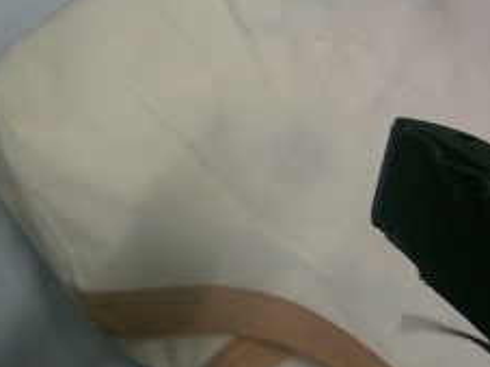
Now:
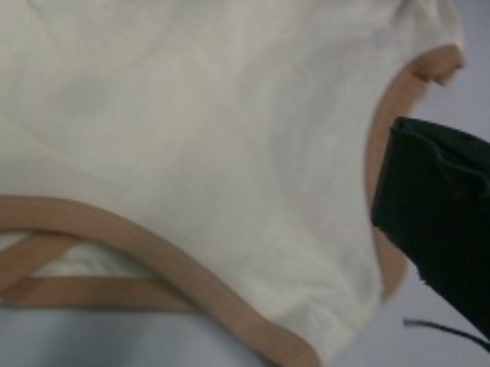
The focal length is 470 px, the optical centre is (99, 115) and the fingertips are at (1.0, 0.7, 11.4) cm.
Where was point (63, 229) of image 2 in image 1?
[280, 341]
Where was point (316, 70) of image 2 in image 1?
out of view
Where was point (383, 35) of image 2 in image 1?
out of view
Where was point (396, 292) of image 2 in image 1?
out of view
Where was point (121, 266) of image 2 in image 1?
out of view
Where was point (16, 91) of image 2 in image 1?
[217, 133]
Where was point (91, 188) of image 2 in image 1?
[308, 286]
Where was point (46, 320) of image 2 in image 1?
out of view
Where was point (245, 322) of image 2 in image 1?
out of view
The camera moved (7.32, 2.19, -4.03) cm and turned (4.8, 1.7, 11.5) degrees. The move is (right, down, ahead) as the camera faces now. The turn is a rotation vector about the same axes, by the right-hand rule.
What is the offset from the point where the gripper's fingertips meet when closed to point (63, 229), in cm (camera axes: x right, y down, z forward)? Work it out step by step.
Same point in image 1: (280, 341)
Lens distortion: small
With the camera's turn undone = (280, 341) rotated by (-4.8, -1.7, -11.5) degrees = (318, 347)
Parallax in x = 318 - 63 = 255 px
Pixels from centre = 318 - 99 = 219 px
Depth = (focal length * move right - pixels from centre * move ahead) / parallax = (470 * 7.32 - 219 * (-4.03)) / 255 = (3440.4 - (-882.57)) / 255 = 4322.97 / 255 = 17.0 cm
Right of the camera = (x - centre x) * depth / focal length = (63 - 99) * 17.0 / 470 = -1.3 cm
Down from the camera = (y - centre y) * depth / focal length = (229 - 115) * 17.0 / 470 = 4.1 cm
Offset = (right, down, depth) - fingertips = (-1.3, 4.1, 17.0) - (1.0, 0.7, 11.4) = (-2.3, 3.4, 5.6) cm
Would the fingertips close on that exact spot? no
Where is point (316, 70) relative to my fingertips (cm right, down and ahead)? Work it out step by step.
Same point in image 1: out of view, so can't triangulate
Estimated depth: about 22.1 cm
Right of the camera = (x - centre x) * depth / focal length = (316 - 99) * 22.1 / 470 = 10.2 cm
Down from the camera = (y - centre y) * depth / focal length = (70 - 115) * 22.1 / 470 = -2.1 cm
Offset = (right, down, depth) - fingertips = (10.2, -2.1, 22.1) - (1.0, 0.7, 11.4) = (9.2, -2.8, 10.7) cm
Would the fingertips close on that exact spot? no
